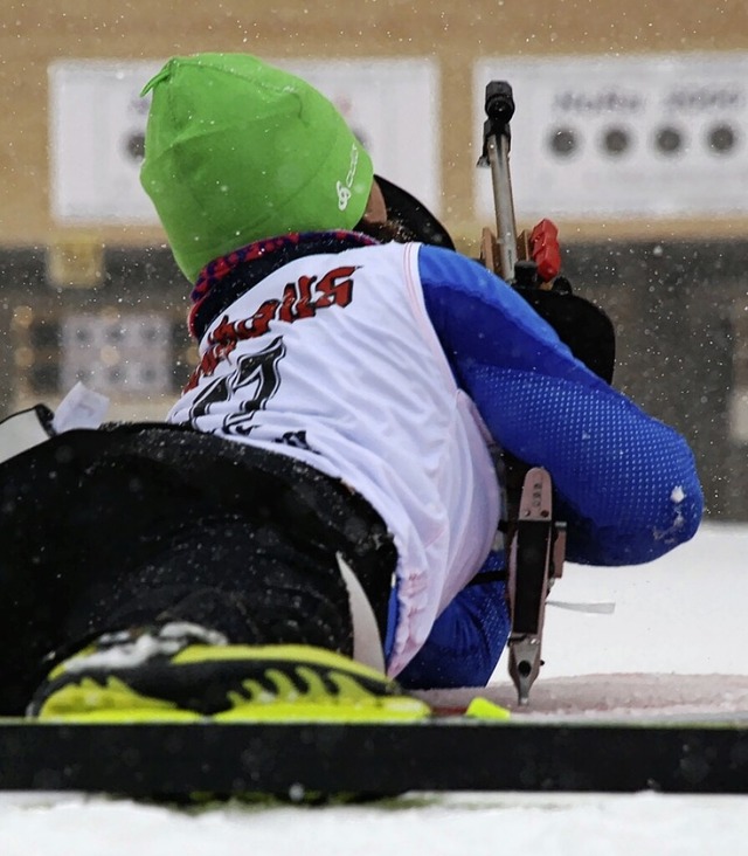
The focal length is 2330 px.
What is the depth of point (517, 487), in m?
2.471
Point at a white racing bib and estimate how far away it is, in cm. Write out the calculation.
Position in the image: (359, 412)
Opposite edges: (268, 278), (471, 577)
Size in the image = √((471 − 268)² + (577 − 278)²) = 361 px
Actual size ≈ 36.6 cm
Distance = focal length × actual size / size in the image = 2330 × 36.6 / 361 = 236.2 cm
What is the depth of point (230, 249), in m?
2.554
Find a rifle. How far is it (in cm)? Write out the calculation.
Position in the image: (520, 478)
Opposite edges: (501, 81), (525, 703)
Size in the image = √((525 − 501)² + (703 − 81)²) = 622 px
Actual size ≈ 66.8 cm
Distance = focal length × actual size / size in the image = 2330 × 66.8 / 622 = 250.2 cm
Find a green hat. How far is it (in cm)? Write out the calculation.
Position in the image: (246, 157)
Opposite edges: (147, 131), (369, 190)
Size in the image = √((369 − 147)² + (190 − 131)²) = 230 px
Actual size ≈ 25.0 cm
Distance = focal length × actual size / size in the image = 2330 × 25.0 / 230 = 253.3 cm
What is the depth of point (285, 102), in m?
2.552
